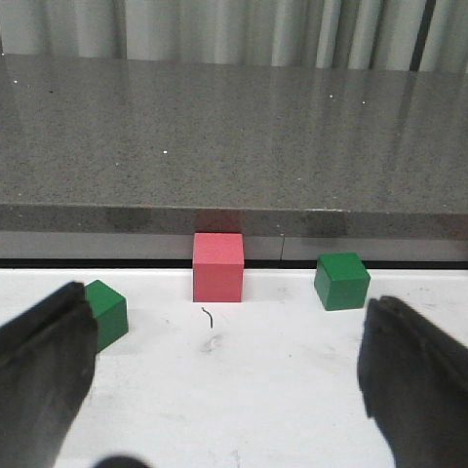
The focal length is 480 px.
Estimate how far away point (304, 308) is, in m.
0.58
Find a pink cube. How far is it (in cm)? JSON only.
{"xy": [219, 253], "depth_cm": 56.3}
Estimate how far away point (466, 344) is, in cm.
54.1
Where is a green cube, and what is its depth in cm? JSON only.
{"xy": [342, 278], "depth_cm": 55.3}
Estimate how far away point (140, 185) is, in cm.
61.9
